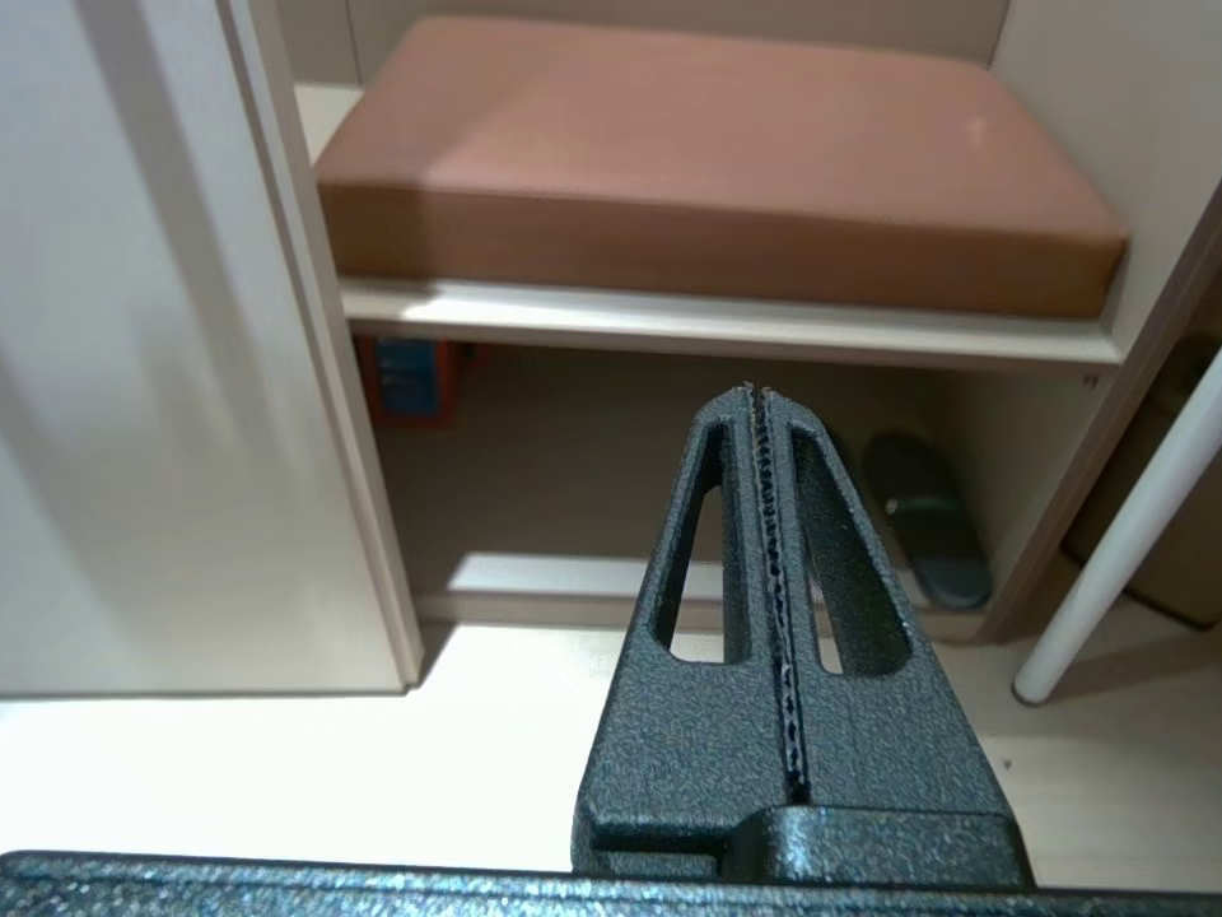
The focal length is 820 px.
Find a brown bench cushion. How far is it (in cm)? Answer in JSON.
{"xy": [554, 154], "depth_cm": 70.8}
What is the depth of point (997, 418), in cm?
95.1
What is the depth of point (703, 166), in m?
0.71
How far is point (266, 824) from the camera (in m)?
0.79
